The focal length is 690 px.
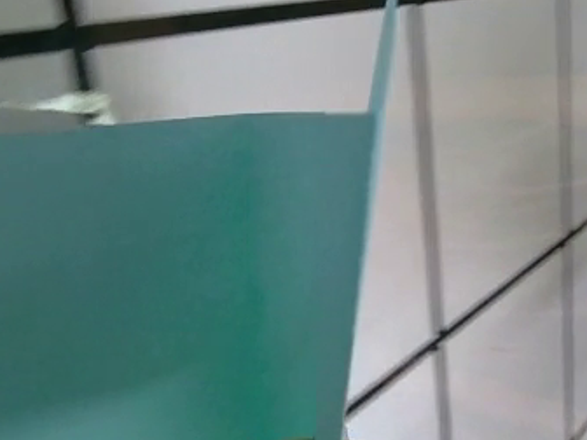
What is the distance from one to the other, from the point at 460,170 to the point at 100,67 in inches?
4.87

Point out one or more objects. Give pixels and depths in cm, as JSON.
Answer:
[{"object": "paper", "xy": [56, 327], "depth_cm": 11.3}]

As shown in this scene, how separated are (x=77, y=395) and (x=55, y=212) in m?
0.03

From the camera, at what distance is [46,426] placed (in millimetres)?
114

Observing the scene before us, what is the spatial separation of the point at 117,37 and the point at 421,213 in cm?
10.5

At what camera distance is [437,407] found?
0.699 ft

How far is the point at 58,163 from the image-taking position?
11.1 centimetres

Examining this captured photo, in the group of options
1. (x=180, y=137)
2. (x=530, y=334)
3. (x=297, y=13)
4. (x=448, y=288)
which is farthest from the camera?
(x=530, y=334)

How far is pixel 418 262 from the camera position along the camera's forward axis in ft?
0.64

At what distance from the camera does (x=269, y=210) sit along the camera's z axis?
14.2 centimetres

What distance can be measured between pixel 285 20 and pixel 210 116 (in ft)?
0.10

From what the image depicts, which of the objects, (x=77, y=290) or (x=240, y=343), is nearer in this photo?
(x=77, y=290)

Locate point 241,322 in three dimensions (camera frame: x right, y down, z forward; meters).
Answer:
(-0.010, 0.021, 0.140)

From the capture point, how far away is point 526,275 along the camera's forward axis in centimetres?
25.2

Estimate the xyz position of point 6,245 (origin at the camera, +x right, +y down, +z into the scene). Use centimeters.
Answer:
(-4.4, 0.4, 10.6)

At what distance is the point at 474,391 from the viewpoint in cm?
23.0

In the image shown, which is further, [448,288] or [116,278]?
[448,288]

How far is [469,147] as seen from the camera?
21.0 cm
